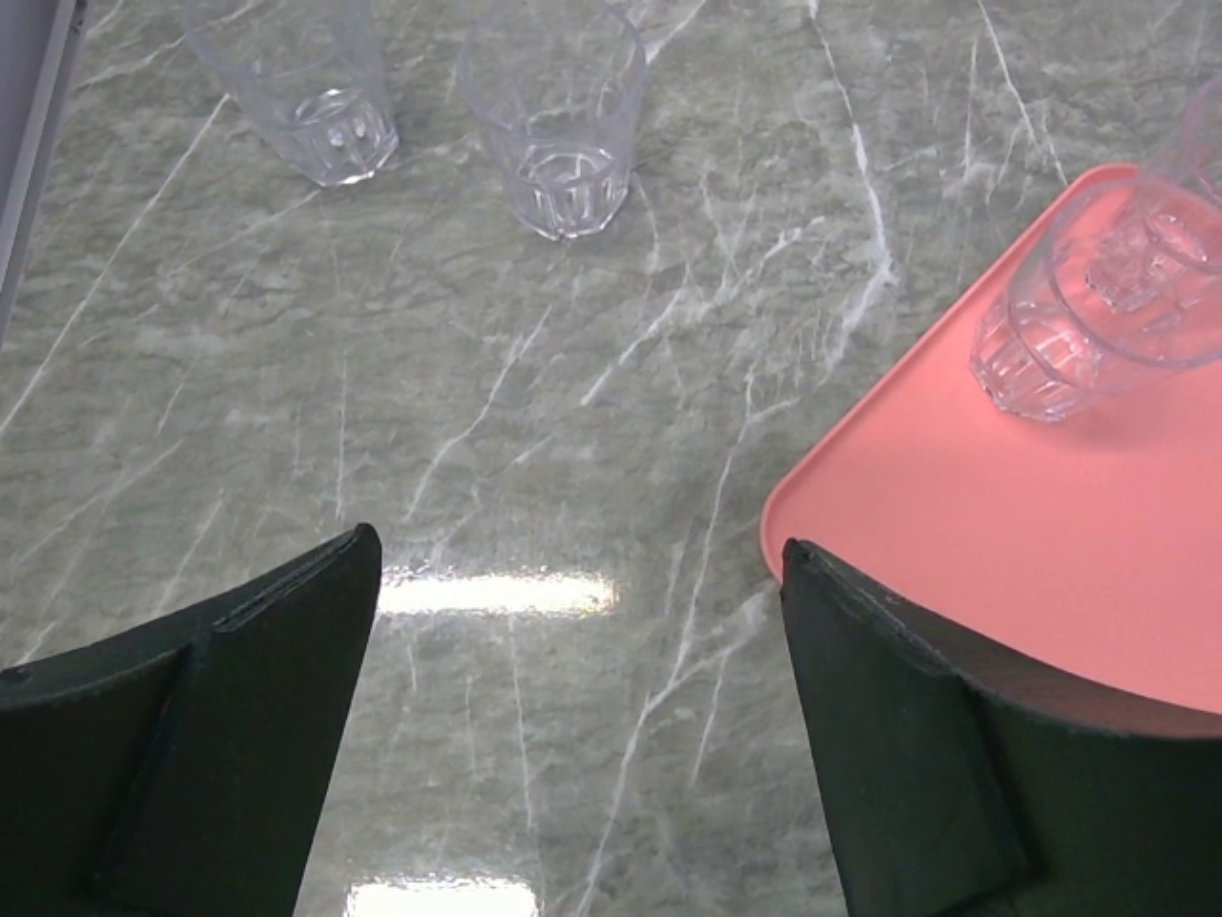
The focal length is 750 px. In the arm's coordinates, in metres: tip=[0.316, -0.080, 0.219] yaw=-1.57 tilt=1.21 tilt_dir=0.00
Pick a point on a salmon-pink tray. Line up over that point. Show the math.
Salmon-pink tray: at (1066, 539)
Where the gripper would land: (594, 645)
Gap right in the image: about 0.223 m
Gap up in the image: about 0.049 m
Image right, in the arm's axes = (cos(yaw), sin(yaw)) = (cos(-1.57), sin(-1.57)) = (0.001, -1.000)
Image up, in the arm's axes = (-sin(yaw), cos(yaw)) = (1.000, 0.001)
Move = gap right * image right + gap up * image up = 0.223 * (0.001, -1.000) + 0.049 * (1.000, 0.001) = (0.049, -0.223) m
Target = tip + move = (0.316, -0.080) + (0.049, -0.223) = (0.365, -0.303) m
Length of the move = sqrt(0.049^2 + (-0.223)^2) = 0.228 m
Lined up before the move (within 0.02 m)? 0.228 >= 0.02, so no
